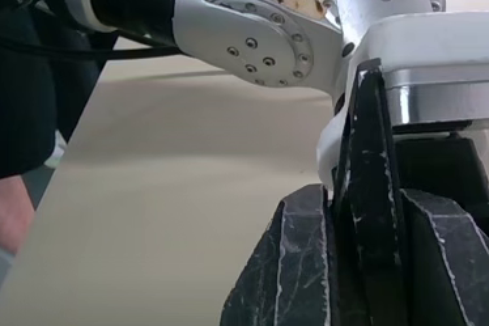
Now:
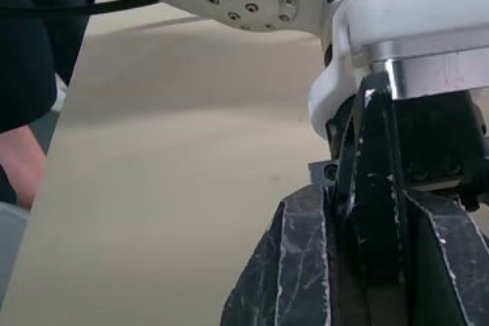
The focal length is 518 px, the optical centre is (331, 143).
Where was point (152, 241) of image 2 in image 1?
[146, 278]
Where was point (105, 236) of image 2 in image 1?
[98, 270]
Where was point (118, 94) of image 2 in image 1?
[126, 136]
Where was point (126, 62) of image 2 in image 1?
[137, 107]
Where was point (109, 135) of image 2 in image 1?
[113, 173]
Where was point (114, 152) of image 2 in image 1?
[116, 190]
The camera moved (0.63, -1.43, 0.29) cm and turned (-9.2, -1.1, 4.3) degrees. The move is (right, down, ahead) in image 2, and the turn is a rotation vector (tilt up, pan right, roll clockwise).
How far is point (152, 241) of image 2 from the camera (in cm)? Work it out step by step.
Match in image 1: (146, 278)
Lens distortion: small
Without the rotation = (146, 278) rotated by (9.2, 1.1, -4.3) degrees = (170, 204)
Disparity in y = 204 - 241 = -37 px
Pixels from centre = 204 - 143 = 61 px
Depth = (focal length · move down - pixels from centre · move ahead) / disparity = (518 · (-1.43) - 61 · 0.29) / (-37) = (-740.74 - 17.69) / (-37) = -758.43 / (-37) = 20.5 cm
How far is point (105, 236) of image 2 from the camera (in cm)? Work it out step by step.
Match in image 1: (98, 270)
Lens distortion: small
Without the rotation = (98, 270) rotated by (9.2, 1.1, -4.3) degrees = (123, 200)
Disparity in y = 200 - 236 = -36 px
Pixels from centre = 200 - 143 = 57 px
Depth = (focal length · move down - pixels from centre · move ahead) / disparity = (518 · (-1.43) - 57 · 0.29) / (-36) = (-740.74 - 16.53) / (-36) = -757.27 / (-36) = 21.0 cm
